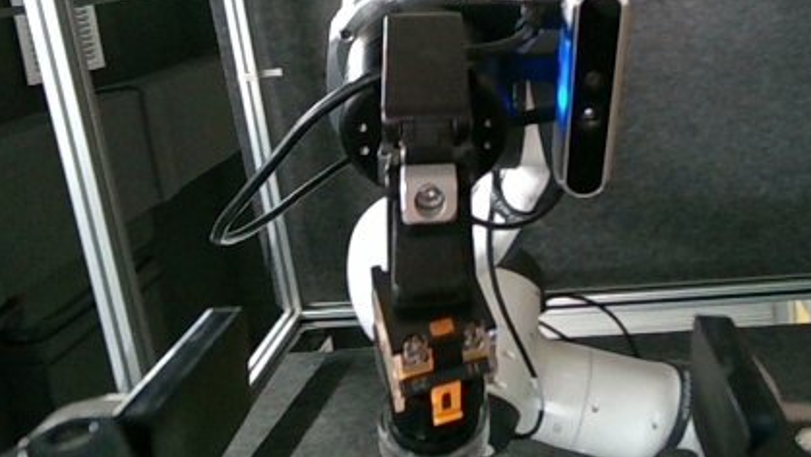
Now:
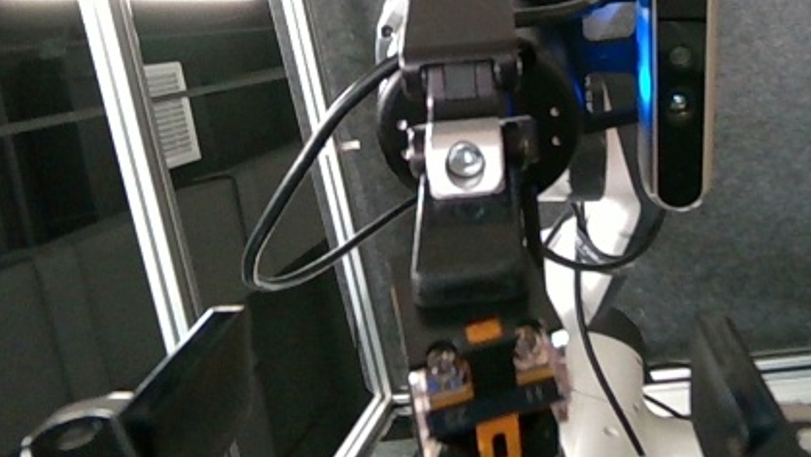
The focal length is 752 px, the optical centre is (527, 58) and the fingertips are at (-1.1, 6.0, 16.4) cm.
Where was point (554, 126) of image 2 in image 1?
[487, 135]
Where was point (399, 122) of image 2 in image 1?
[360, 126]
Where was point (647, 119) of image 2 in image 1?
[562, 124]
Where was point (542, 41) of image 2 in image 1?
[482, 67]
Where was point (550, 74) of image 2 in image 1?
[487, 93]
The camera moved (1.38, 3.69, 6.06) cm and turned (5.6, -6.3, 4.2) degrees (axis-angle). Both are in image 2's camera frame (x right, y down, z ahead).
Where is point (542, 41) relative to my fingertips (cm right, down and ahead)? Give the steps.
Match in image 1: (482, 67)
Lens distortion: small
Corrected for the turn = (482, 67) rotated by (-5.6, 6.3, -4.2) degrees = (568, 141)
Parallax in y = 141 − 41 = 100 px
Pixels from centre = 141 − 58 = 83 px
Depth = (focal length × move down − pixels from centre × move ahead) / parallax = (752 × 3.69 − 83 × 6.06) / 100 = (2774.88 − 502.98) / 100 = 2271.9 / 100 = 22.7 cm
Right of the camera = (x − centre x) × depth / focal length = (542 − 527) × 22.7 / 752 = 0.5 cm
Down from the camera = (y − centre y) × depth / focal length = (41 − 58) × 22.7 / 752 = -0.5 cm
Offset = (right, down, depth) − fingertips = (0.5, -0.5, 22.7) − (-1.1, 6.0, 16.4) = (1.6, -6.5, 6.3) cm
Between the fingers? no
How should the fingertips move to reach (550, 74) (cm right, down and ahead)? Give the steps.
Match in image 1: (487, 93)
Lens distortion: small
Corrected for the turn = (487, 93) rotated by (-5.6, 6.3, -4.2) degrees = (575, 167)
Parallax in y = 167 − 74 = 93 px
Pixels from centre = 167 − 58 = 109 px
Depth = (focal length × move down − pixels from centre × move ahead) / parallax = (752 × 3.69 − 109 × 6.06) / 93 = (2774.88 − 660.54) / 93 = 2114.34 / 93 = 22.7 cm
Right of the camera = (x − centre x) × depth / focal length = (550 − 527) × 22.7 / 752 = 0.7 cm
Down from the camera = (y − centre y) × depth / focal length = (74 − 58) × 22.7 / 752 = 0.5 cm
Offset = (right, down, depth) − fingertips = (0.7, 0.5, 22.7) − (-1.1, 6.0, 16.4) = (1.8, -5.5, 6.3) cm
Between the fingers? no
